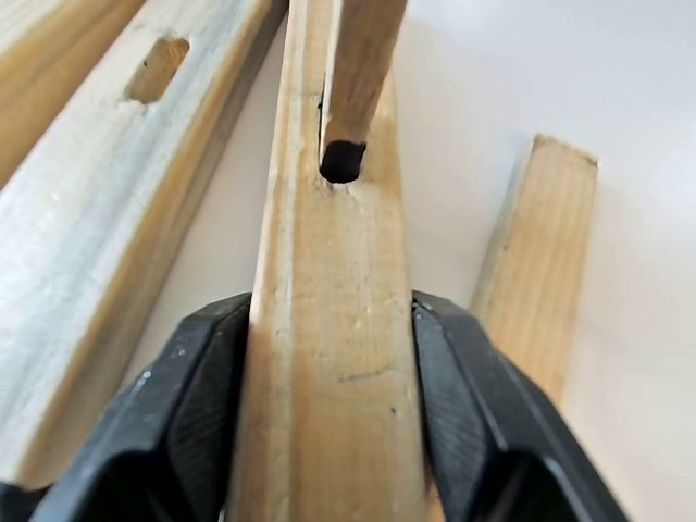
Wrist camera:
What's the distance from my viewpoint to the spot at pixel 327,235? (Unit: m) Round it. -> Roughly 0.09 metres.
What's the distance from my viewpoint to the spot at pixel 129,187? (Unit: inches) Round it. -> Roughly 4 inches.
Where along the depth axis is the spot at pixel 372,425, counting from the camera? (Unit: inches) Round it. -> Roughly 3 inches.
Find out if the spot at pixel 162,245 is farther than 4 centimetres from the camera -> Yep.
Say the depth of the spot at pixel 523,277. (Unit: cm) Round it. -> Roughly 11 centimetres.
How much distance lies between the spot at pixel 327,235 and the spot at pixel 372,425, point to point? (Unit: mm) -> Roughly 48 millimetres.
